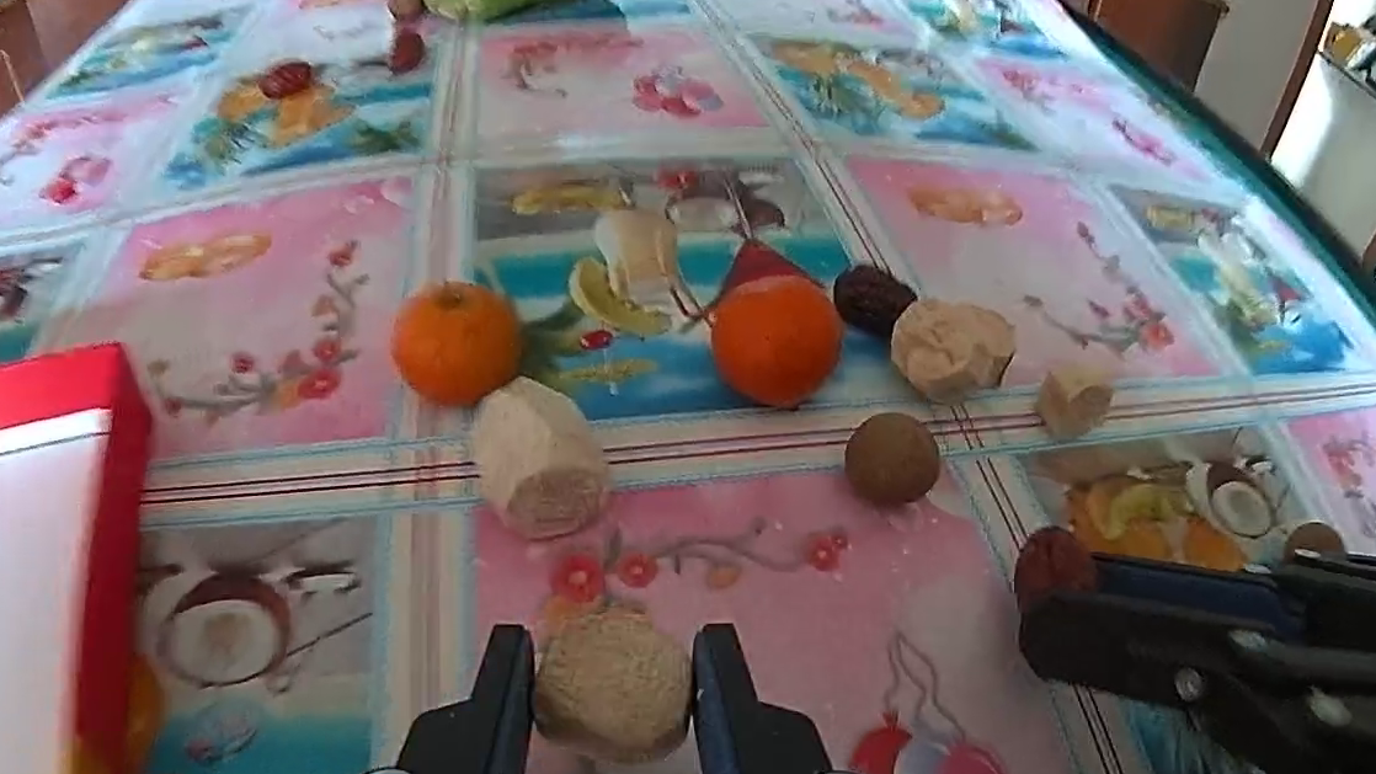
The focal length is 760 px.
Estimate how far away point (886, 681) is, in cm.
14.6
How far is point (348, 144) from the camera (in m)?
0.279
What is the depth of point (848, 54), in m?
0.355
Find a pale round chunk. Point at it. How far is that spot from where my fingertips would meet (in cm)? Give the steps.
Where the fingertips would meet: at (606, 657), depth ≈ 13.1 cm
Pale round chunk: at (612, 684), depth ≈ 10.8 cm
Forward = object depth - fingertip depth = 10.8 - 13.1 = -2.3 cm
Right of the fingertips ≈ 0.1 cm
Down from the fingertips ≈ -0.2 cm
Straight-line distance = √(forward² + right² + down²) = √((-2.3)² + 0.1² + (-0.2)²) = 2.3 cm
